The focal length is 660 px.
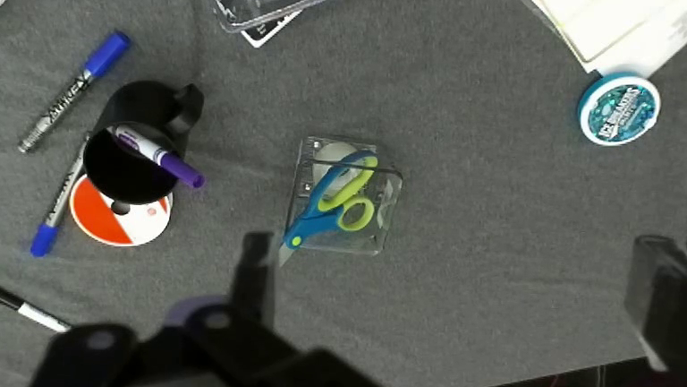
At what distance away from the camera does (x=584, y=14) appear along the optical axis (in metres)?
0.64

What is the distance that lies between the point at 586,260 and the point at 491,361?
19.3cm

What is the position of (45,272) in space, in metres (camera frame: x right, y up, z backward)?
(-0.334, -0.089, -0.732)

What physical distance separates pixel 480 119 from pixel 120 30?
0.37 meters

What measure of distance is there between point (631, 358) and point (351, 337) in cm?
40.0

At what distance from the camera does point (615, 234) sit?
0.79 meters

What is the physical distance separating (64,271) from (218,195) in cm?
20.1

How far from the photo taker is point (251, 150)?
677 mm

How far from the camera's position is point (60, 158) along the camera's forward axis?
66.0 centimetres

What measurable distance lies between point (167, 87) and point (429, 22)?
25.8cm

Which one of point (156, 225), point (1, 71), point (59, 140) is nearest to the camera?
point (1, 71)

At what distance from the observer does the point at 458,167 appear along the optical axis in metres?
0.71

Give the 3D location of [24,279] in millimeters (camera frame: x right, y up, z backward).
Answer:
(-357, -96, -733)

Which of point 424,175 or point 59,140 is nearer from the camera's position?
point 59,140

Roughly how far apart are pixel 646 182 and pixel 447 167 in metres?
0.24

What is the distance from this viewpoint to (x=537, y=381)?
3.097ft

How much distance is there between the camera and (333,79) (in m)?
0.64

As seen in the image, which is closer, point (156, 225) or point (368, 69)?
point (368, 69)

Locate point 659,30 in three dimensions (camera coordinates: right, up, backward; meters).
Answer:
(0.313, 0.161, -0.653)

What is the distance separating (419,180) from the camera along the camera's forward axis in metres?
0.72

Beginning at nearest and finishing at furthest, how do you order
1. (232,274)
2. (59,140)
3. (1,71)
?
(1,71) < (59,140) < (232,274)

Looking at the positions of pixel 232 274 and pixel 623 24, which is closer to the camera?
pixel 623 24

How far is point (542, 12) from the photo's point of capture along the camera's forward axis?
2.067ft
